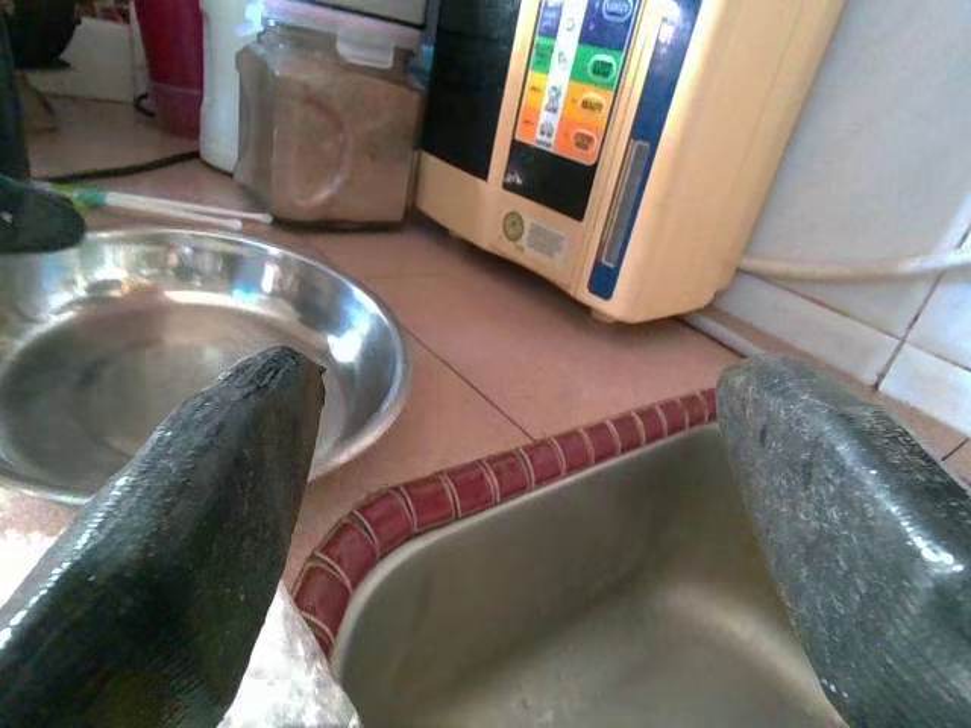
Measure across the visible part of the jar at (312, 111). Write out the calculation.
Physical size ≈ 12.9 cm
Edge pixels: (240, 109), (419, 115)
Apparent size = √((419 − 240)² + (115 − 109)²) = 179 px
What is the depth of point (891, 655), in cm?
6.1
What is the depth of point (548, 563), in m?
0.283
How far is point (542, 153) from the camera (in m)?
0.361
